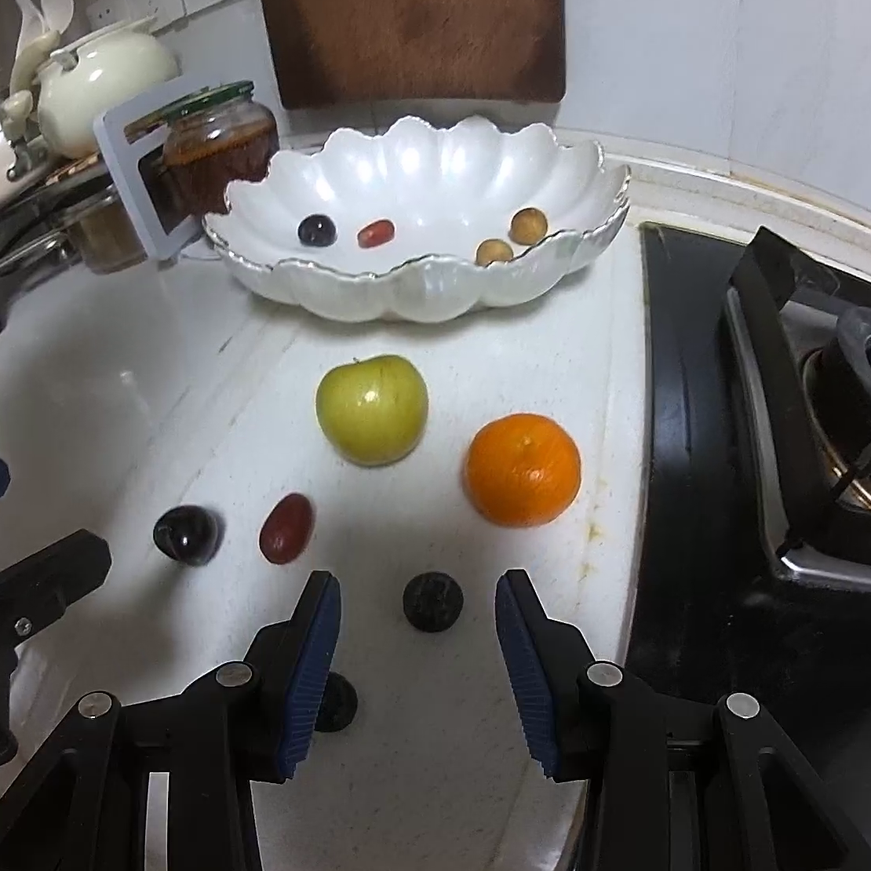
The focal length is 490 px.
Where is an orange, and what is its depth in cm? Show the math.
Position in the image: (521, 470)
Edges: (464, 470), (580, 470)
Apparent size = 580 - 464 = 116 px
Actual size ≈ 4.4 cm
Depth = focal length · actual size / apparent size = 490 · 4.4 / 116 = 18.6 cm
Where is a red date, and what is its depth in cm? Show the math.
Position in the image: (290, 523)
Edges: (269, 561), (306, 496)
Apparent size = √((306 - 269)² + (561 - 496)²) = 75 px
Actual size ≈ 3.1 cm
Depth = focal length · actual size / apparent size = 490 · 3.1 / 75 = 20.3 cm
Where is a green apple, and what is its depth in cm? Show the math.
Position in the image: (373, 403)
Edges: (320, 425), (428, 399)
Apparent size = √((428 - 320)² + (425 - 399)²) = 111 px
Actual size ≈ 4.6 cm
Depth = focal length · actual size / apparent size = 490 · 4.6 / 111 = 20.3 cm
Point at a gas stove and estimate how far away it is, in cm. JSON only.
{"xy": [800, 435], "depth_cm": 14.6}
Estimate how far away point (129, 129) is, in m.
0.286
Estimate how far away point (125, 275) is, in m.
0.406
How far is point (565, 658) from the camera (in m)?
0.082
